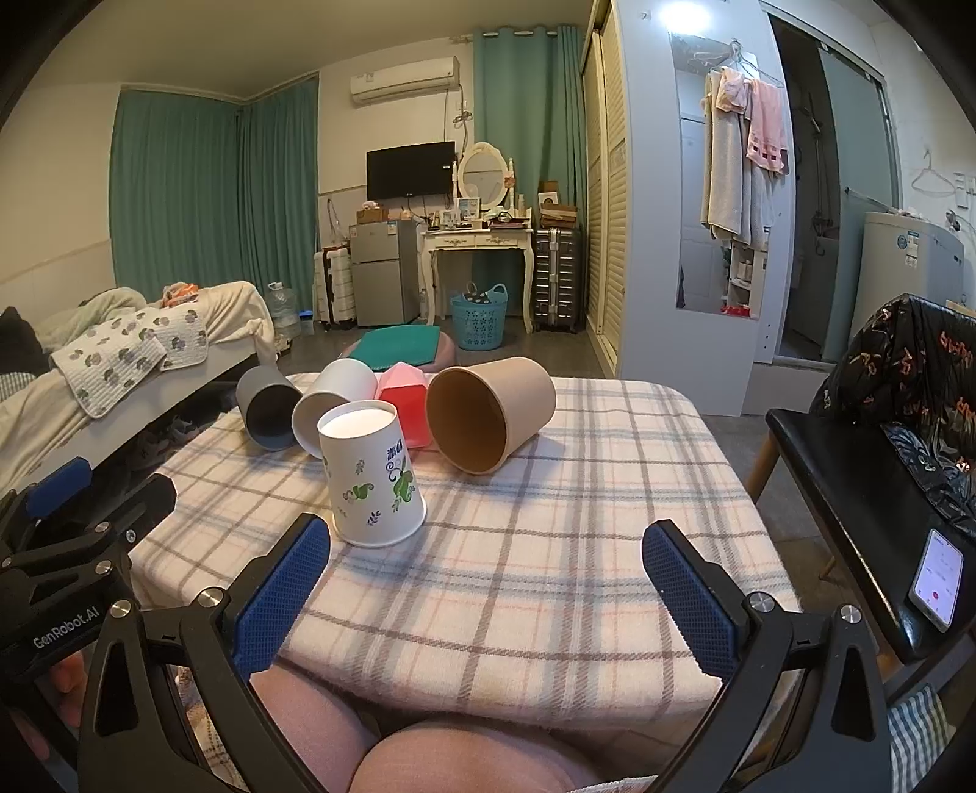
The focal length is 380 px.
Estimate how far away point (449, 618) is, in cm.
18.5
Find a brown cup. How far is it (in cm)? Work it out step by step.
Position in the image: (473, 400)
Edge pixels: (429, 426), (554, 407)
Size in pixels = sqrt((554 - 429)**2 + (426 - 407)**2) = 126 px
Physical size ~ 11.1 cm
Depth = focal length * physical size / size in pixels = 380 * 11.1 / 126 = 33.5 cm
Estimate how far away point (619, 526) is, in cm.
24.3
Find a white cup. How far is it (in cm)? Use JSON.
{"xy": [377, 502], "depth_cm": 22.4}
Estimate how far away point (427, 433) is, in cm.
34.1
